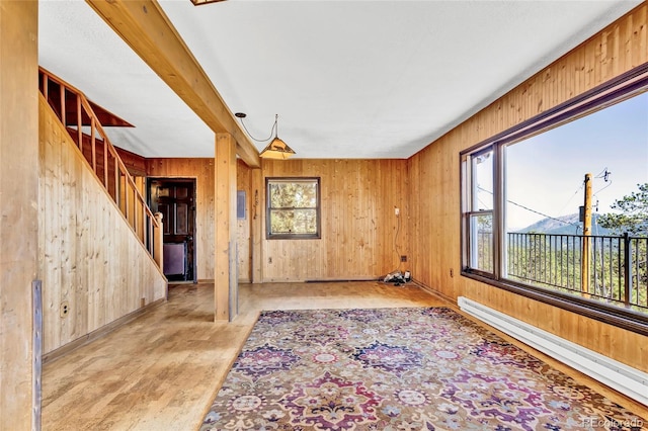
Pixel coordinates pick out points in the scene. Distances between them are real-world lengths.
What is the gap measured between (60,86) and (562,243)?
5357mm

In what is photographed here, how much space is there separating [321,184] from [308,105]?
2.99 meters

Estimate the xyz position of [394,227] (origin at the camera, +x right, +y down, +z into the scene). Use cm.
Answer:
(152, 25, 645)

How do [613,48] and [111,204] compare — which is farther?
[111,204]

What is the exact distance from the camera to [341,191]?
6.42 metres

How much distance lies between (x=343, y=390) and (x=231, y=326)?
186cm

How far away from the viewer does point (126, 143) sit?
5.13 m

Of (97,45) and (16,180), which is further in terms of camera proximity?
(97,45)

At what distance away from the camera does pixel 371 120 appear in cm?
405

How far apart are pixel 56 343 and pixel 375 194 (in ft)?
17.7

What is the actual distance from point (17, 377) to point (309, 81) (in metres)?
2.76

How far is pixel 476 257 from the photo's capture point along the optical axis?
13.5 feet

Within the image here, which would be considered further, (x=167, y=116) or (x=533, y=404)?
(x=167, y=116)

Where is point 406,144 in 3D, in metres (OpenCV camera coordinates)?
(1.46, -1.26, 5.26)

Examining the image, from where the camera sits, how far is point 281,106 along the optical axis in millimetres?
3471

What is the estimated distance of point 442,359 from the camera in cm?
259

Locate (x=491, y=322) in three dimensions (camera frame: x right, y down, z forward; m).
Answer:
(1.89, 1.20, 3.36)

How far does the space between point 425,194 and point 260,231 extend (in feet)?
11.1

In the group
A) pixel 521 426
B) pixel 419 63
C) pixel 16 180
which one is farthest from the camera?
pixel 419 63

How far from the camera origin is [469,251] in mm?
4168

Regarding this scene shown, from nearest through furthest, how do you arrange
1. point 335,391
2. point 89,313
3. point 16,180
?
1. point 16,180
2. point 335,391
3. point 89,313

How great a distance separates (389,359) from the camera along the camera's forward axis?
260cm

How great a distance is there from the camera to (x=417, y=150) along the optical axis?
574 cm
